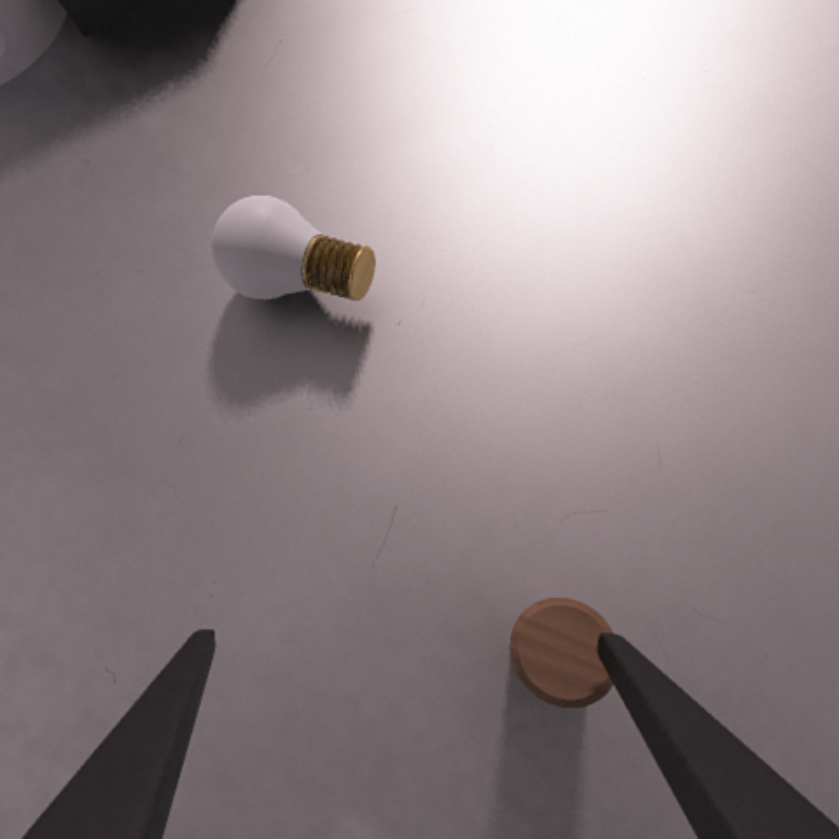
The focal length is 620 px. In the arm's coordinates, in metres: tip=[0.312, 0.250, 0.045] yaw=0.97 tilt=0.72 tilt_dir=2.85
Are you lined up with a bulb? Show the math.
Bulb: at (285, 254)
Going straight down, the gripper lands at: (445, 642)
Gap right in the picture ≈ -0.039 m
Gap up in the picture ≈ 0.109 m
Picture right, in the arm's axes = (cos(yaw), sin(yaw)) = (cos(0.97), sin(0.97)) = (0.565, 0.825)
Picture up, in the arm's axes = (-sin(yaw), cos(yaw)) = (-0.825, 0.565)
Move = gap right * picture right + gap up * picture up = -0.039 * (0.565, 0.825) + 0.109 * (-0.825, 0.565) = (-0.112, 0.029) m
Target = tip + move = (0.312, 0.250) + (-0.112, 0.029) = (0.200, 0.279) m
Length of the move = sqrt((-0.112)^2 + 0.029^2) = 0.116 m
Lined up (within 0.02 m)? 0.116 >= 0.02, so no
